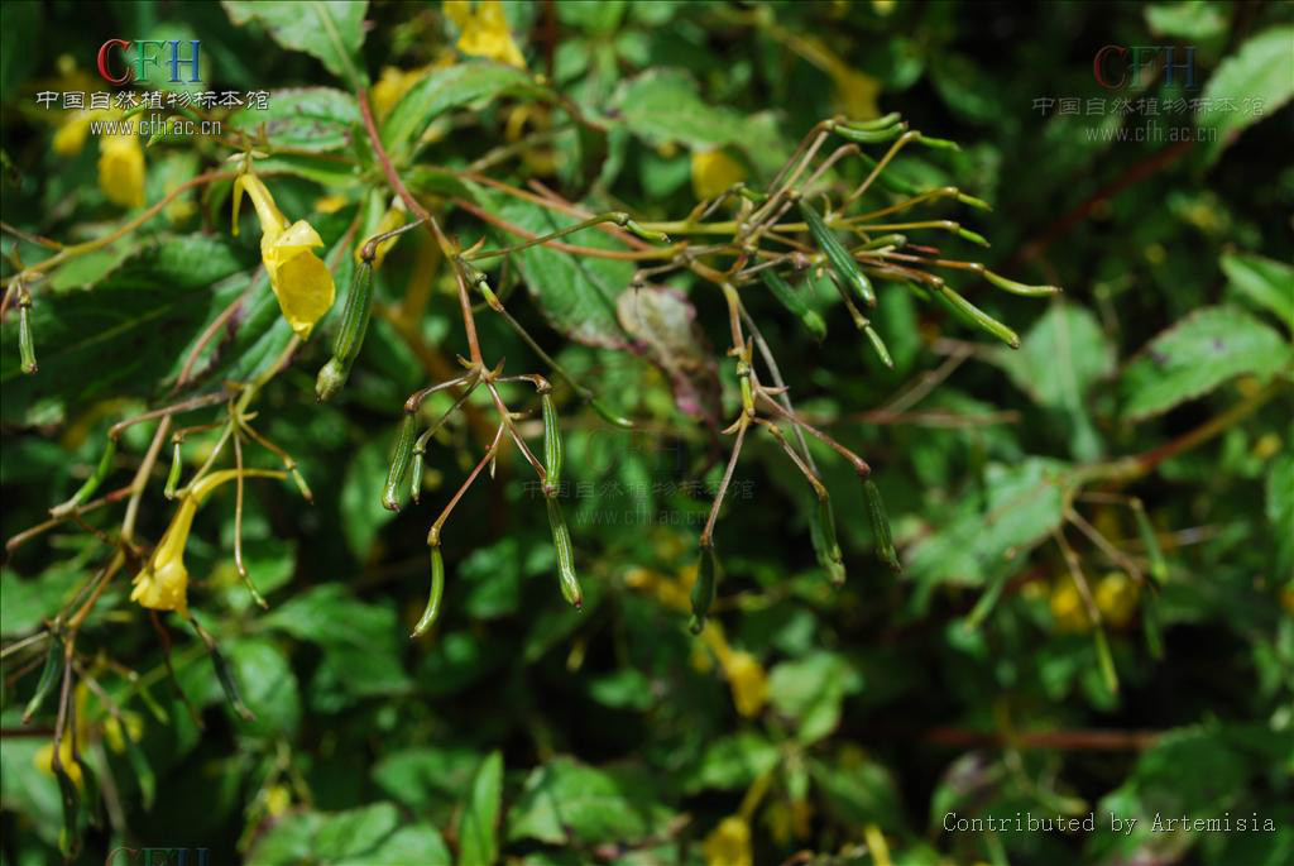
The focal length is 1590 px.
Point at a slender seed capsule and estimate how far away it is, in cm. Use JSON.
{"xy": [346, 334], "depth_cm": 23.6}
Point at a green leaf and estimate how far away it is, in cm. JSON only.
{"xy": [586, 805], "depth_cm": 30.5}
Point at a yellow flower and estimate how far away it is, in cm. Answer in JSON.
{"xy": [288, 259], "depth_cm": 24.1}
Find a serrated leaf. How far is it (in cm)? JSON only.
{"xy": [992, 526], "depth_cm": 33.3}
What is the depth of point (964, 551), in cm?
33.9
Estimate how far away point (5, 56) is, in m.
0.30
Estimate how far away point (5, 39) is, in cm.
30.4
